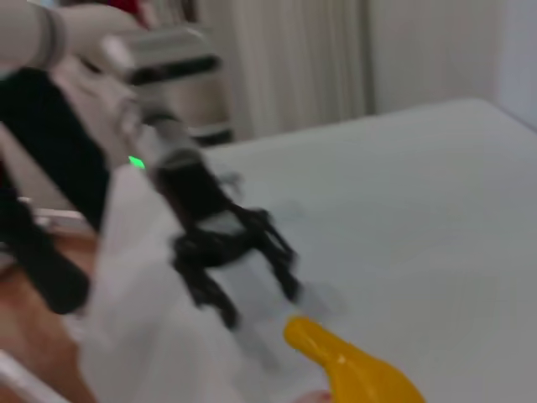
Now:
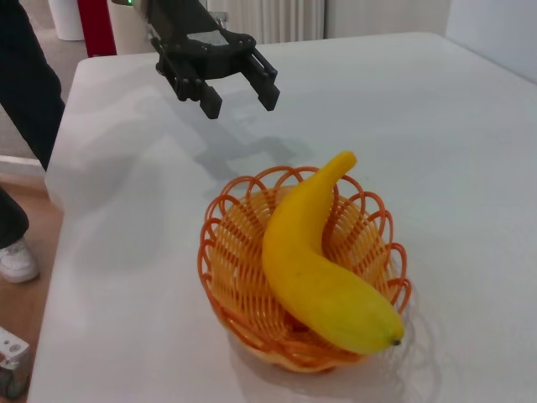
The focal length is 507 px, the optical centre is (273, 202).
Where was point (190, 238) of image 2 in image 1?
out of view
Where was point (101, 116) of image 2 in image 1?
[135, 258]
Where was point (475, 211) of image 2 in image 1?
out of view
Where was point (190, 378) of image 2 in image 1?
out of view
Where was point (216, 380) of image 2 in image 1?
out of view
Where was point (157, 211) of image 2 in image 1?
out of view
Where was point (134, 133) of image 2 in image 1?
[168, 284]
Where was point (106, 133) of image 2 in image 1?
[140, 287]
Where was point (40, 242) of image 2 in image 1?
hidden
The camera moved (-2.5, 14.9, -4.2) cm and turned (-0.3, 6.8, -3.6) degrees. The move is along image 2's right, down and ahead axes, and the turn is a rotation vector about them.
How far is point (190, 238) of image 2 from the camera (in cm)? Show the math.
In image 1: out of view, so can't triangulate
Depth ~ 39.3 cm
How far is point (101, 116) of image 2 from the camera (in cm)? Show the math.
In image 1: (135, 258)
Lens distortion: small
With the camera's turn undone = (135, 258) rotated by (0.3, -6.8, 3.6) degrees = (65, 246)
Parallax in y = 246 - 116 = 130 px
Pixels from centre = 246 - 202 = 44 px
Depth = (focal length * move down - pixels from centre * move ahead) / parallax = (507 * 14.9 - 44 * (-4.2)) / 130 = (7554.3 - (-184.8)) / 130 = 7739.1 / 130 = 59.5 cm
